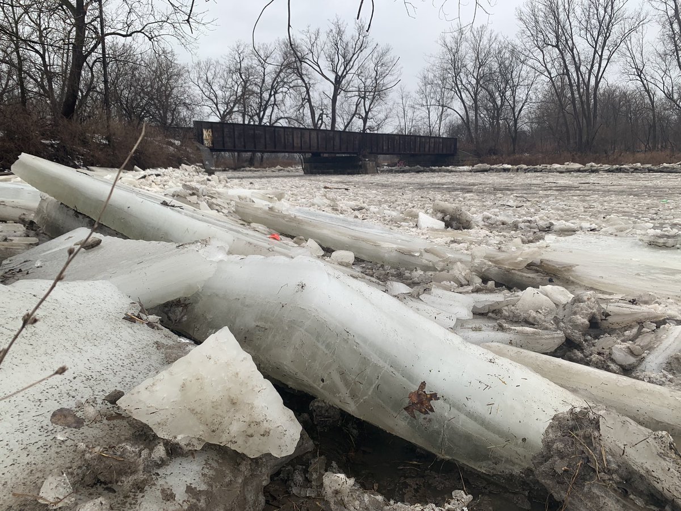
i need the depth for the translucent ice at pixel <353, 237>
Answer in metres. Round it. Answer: Roughly 3.68 metres.
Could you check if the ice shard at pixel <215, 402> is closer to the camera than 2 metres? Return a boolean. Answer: True
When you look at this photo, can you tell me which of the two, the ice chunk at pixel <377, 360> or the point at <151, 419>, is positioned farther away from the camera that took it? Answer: The ice chunk at pixel <377, 360>.
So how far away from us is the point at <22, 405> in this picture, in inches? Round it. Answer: Roughly 62 inches.
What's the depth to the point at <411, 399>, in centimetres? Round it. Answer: Roughly 177 centimetres.
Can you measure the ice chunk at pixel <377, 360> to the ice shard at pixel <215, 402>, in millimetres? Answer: Roughly 551 millimetres.
